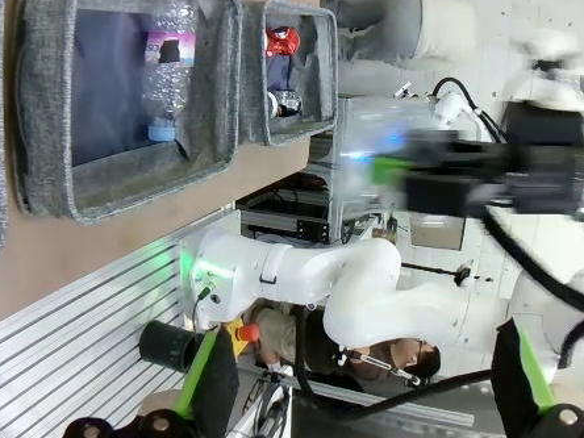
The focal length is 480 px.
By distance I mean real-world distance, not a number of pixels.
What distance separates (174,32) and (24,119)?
0.20 m

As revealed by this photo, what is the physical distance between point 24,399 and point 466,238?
3318mm

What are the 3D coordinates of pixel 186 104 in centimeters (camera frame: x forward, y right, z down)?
(59.2, -13.8, -14.6)

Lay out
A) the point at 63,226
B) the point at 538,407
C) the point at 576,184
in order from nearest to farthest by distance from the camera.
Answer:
the point at 538,407
the point at 576,184
the point at 63,226

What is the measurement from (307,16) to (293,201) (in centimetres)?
146.6

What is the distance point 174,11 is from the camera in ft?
1.58

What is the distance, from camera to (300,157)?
103.1 cm

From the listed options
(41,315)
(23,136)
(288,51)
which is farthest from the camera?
(288,51)

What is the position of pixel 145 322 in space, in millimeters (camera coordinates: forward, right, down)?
(834, -270, 189)

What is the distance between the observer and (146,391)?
33.49 inches

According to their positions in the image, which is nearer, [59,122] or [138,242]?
[59,122]

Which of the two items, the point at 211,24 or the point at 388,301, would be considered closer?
the point at 211,24

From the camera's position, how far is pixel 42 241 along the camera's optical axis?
0.42 metres

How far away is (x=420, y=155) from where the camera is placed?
1.187 feet

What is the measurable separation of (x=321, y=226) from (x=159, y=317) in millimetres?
1268

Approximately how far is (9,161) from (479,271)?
3529mm

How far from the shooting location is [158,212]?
1.965 feet

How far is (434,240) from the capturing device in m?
2.79

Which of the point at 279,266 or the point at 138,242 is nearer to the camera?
the point at 138,242

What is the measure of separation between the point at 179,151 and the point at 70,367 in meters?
0.38

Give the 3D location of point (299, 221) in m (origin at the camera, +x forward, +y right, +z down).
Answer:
(2.101, 0.031, 0.012)

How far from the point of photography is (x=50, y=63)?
32.6 centimetres

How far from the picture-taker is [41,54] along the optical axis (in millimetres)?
326
